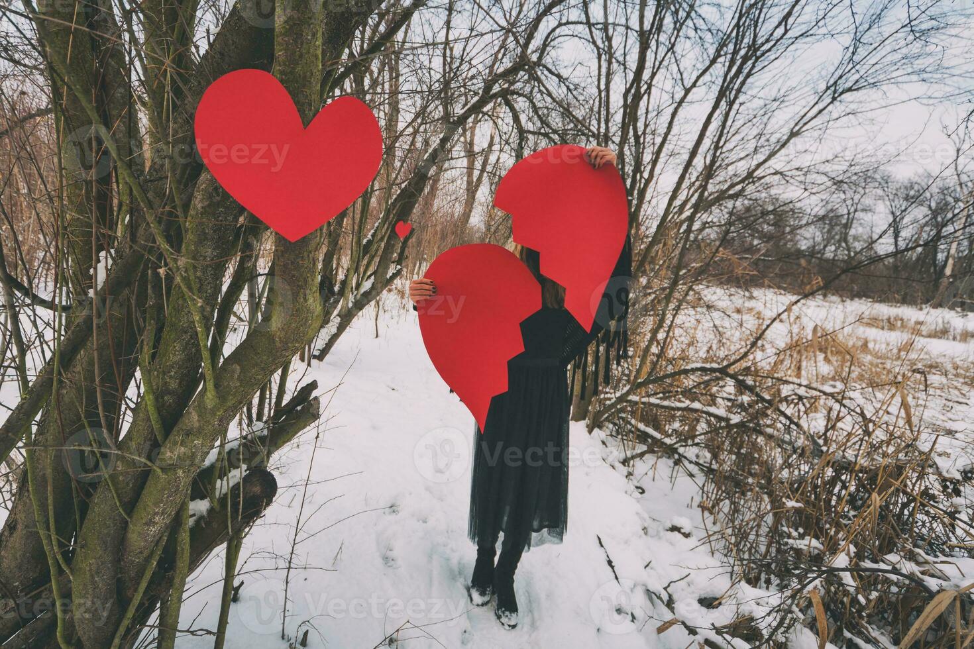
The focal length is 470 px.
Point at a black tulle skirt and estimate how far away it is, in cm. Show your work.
Location: (524, 458)
Opposite edges: (512, 538), (538, 361)
Size in the image = √((538 - 512)² + (538 - 361)²) = 179 px
Actual size ≈ 66.0 cm
Distance = focal length · actual size / size in the image = 470 · 66.0 / 179 = 173.3 cm
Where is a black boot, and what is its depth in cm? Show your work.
Location: (507, 582)
Opposite edges: (505, 628), (509, 538)
Size in the image = √((509 - 505)² + (628 - 538)²) = 90 px
Actual size ≈ 34.6 cm
Distance = focal length · actual size / size in the image = 470 · 34.6 / 90 = 180.7 cm
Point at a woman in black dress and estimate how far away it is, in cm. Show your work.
Location: (534, 427)
Opposite edges: (487, 602), (608, 151)
Size in the image = √((608 - 487)² + (602 - 151)²) = 467 px
Actual size ≈ 171.0 cm
Distance = focal length · actual size / size in the image = 470 · 171.0 / 467 = 172.1 cm
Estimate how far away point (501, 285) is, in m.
1.116
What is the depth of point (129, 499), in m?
1.133
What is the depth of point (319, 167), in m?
0.887
